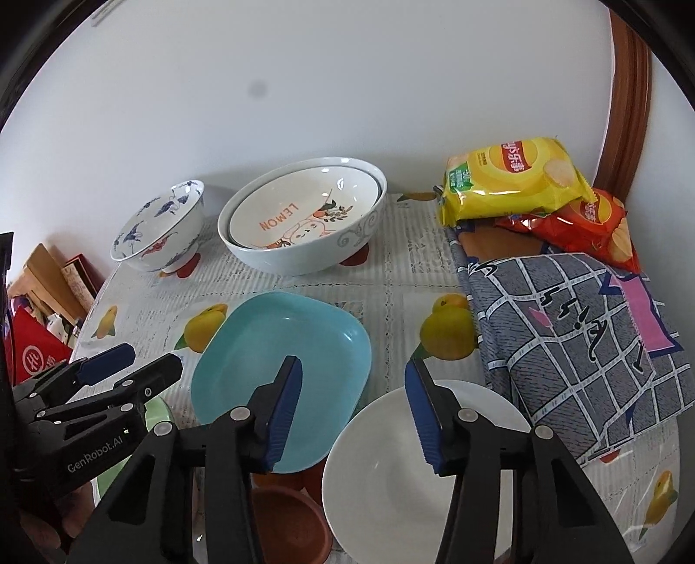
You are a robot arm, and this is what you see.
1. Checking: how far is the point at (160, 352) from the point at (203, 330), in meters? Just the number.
0.070
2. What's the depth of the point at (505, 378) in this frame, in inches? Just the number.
6.6
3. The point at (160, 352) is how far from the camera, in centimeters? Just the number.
25.0
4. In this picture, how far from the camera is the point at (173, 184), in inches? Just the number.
14.7
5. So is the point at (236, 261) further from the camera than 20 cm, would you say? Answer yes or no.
yes
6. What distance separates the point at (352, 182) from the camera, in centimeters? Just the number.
32.5
